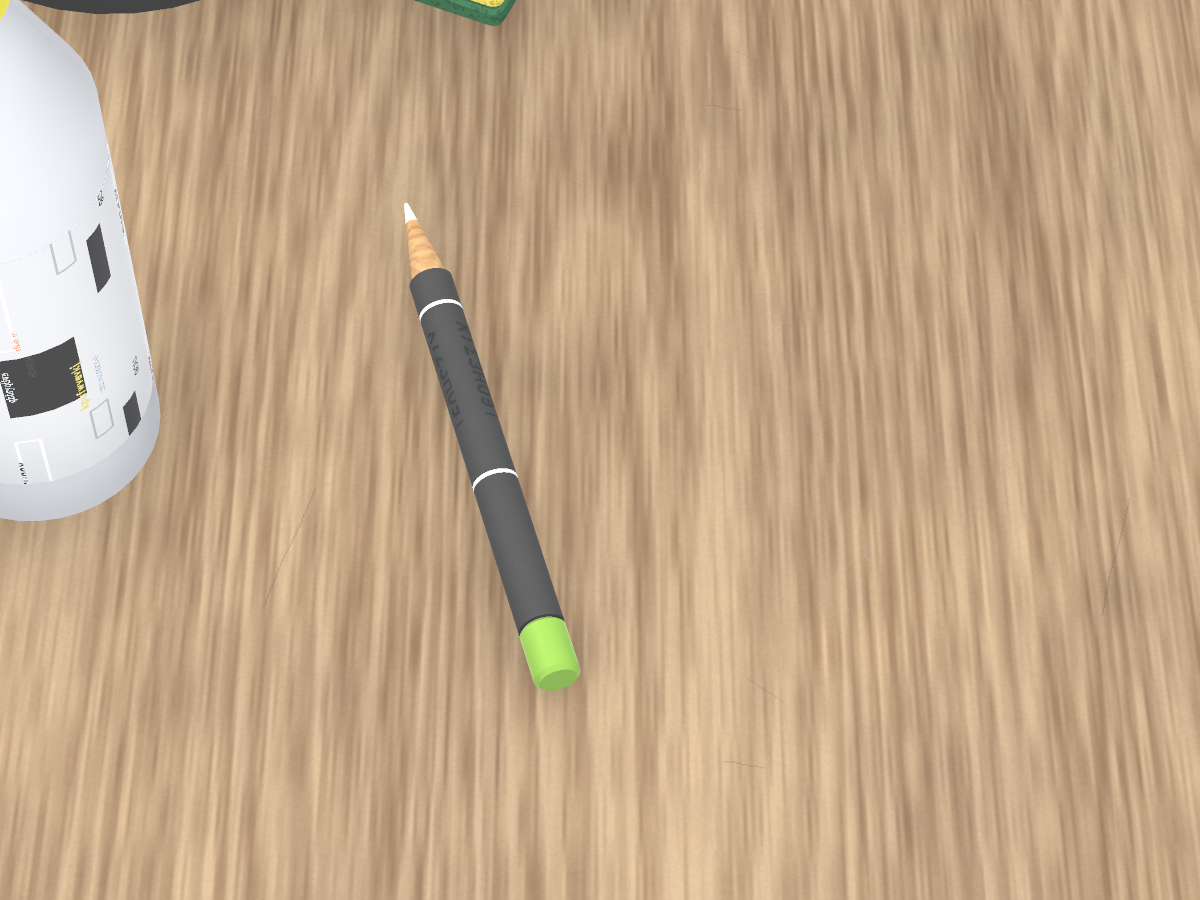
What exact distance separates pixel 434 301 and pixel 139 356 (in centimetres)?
7.4

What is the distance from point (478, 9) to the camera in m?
0.692

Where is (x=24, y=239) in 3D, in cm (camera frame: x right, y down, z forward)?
(-11.2, -4.1, 53.4)

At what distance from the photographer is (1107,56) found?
0.694m

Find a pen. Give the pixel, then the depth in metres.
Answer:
(490,467), 0.608 metres

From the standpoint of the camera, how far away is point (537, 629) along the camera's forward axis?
23.03 inches

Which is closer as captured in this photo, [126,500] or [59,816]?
[59,816]

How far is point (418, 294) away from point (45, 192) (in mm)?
128

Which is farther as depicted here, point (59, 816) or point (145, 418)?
point (145, 418)

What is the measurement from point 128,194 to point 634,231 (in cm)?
12.3

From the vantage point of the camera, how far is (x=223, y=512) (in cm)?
61.2

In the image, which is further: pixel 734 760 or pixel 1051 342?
pixel 1051 342

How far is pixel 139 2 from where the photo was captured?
2.277 feet

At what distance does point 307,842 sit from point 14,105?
0.162 meters

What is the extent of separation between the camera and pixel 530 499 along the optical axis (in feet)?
2.020

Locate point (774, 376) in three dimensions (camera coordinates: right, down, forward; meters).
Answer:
(0.040, -0.017, 0.636)

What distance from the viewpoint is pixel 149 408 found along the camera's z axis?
24.12 inches

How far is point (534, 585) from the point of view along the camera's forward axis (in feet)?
1.939
